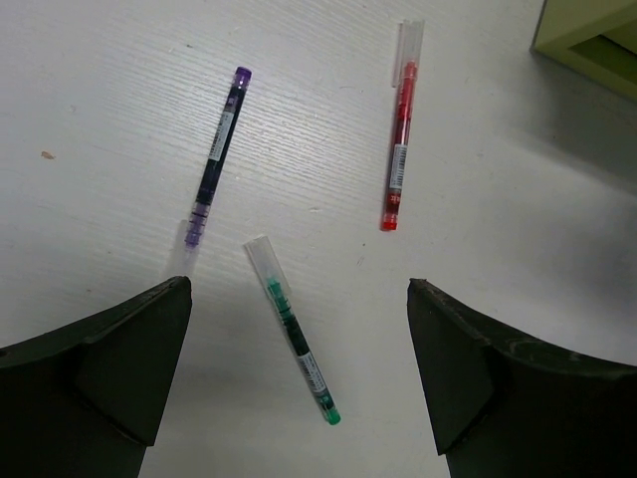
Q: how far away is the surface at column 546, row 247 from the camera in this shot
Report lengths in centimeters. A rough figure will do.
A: 32 centimeters
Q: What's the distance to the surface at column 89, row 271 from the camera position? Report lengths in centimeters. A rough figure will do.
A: 23 centimeters
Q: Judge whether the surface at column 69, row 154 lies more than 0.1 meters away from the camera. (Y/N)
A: Y
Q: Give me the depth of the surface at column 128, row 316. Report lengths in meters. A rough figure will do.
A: 0.10 meters
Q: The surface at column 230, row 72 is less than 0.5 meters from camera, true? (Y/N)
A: Y
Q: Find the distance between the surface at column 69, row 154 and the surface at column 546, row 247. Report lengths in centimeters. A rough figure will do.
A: 35 centimeters
